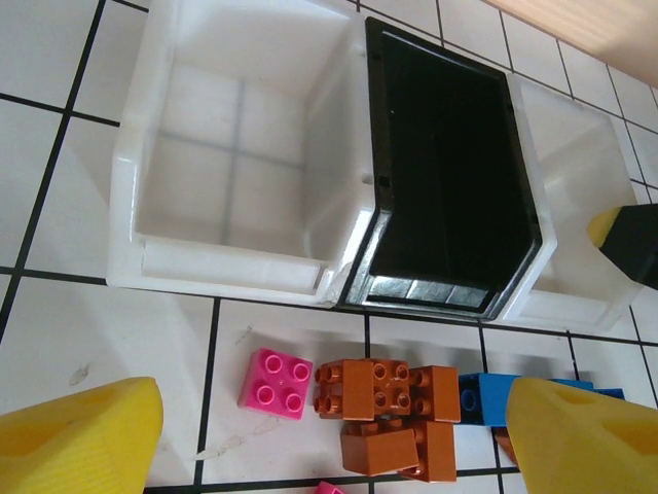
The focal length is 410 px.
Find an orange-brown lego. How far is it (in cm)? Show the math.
Position in the image: (435, 385)
Edge pixels: (435, 366), (435, 420)
Size in pixels = 420 - 366 = 54 px
Actual size ~ 3.0 cm
Distance = focal length * actual size / size in pixels = 410 * 3.0 / 54 = 22.8 cm
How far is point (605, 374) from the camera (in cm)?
35.2
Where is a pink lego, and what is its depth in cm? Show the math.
Position in the image: (275, 388)
Edge pixels: (246, 375), (307, 391)
Size in pixels = sqrt((307 - 246)**2 + (391 - 375)**2) = 63 px
Actual size ~ 3.4 cm
Distance = focal length * actual size / size in pixels = 410 * 3.4 / 63 = 22.1 cm
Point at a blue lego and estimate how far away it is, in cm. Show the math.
Position in the image: (483, 391)
Edge pixels: (485, 425), (489, 374)
Size in pixels = sqrt((489 - 485)**2 + (425 - 374)**2) = 51 px
Actual size ~ 3.1 cm
Distance = focal length * actual size / size in pixels = 410 * 3.1 / 51 = 24.9 cm
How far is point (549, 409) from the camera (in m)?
0.078
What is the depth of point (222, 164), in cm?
26.9
